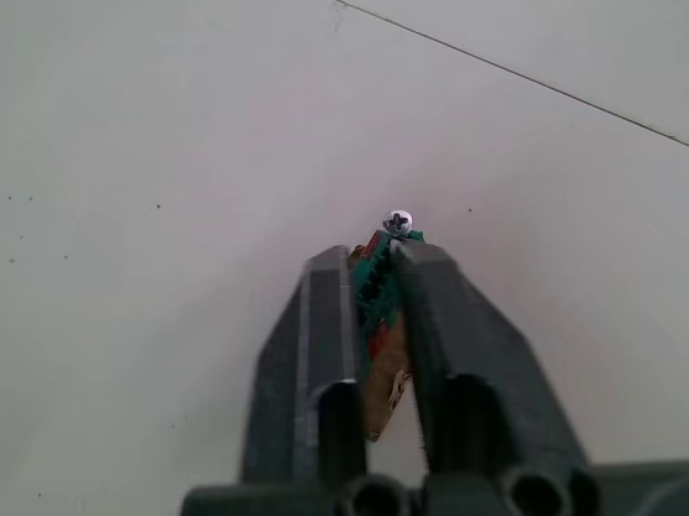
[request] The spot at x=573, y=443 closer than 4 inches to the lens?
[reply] yes
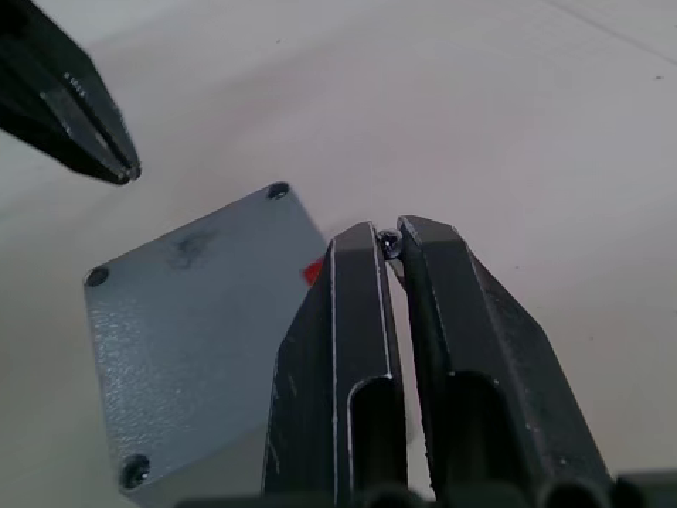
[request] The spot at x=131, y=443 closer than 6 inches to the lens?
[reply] yes
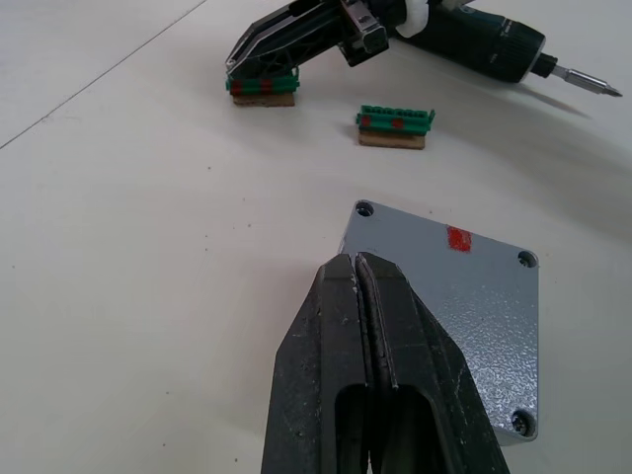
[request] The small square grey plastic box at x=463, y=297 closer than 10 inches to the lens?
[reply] yes
